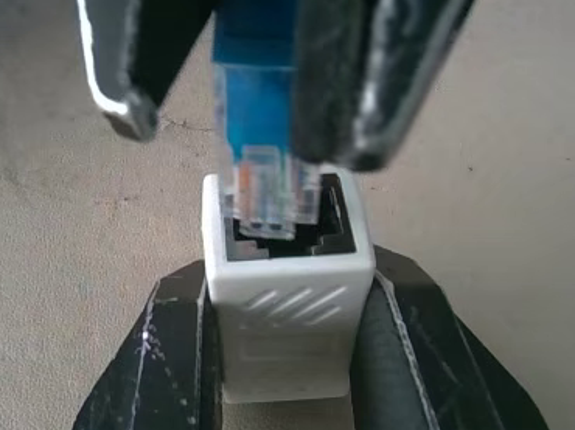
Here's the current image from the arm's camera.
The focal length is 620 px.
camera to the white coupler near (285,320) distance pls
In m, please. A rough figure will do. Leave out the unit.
0.09
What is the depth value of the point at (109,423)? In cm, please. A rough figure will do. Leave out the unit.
7
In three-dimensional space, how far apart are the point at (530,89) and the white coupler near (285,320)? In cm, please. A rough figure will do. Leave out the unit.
9
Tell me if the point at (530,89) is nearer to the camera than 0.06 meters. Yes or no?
No
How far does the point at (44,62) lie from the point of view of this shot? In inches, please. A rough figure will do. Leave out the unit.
5
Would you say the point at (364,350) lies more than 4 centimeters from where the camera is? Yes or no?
Yes
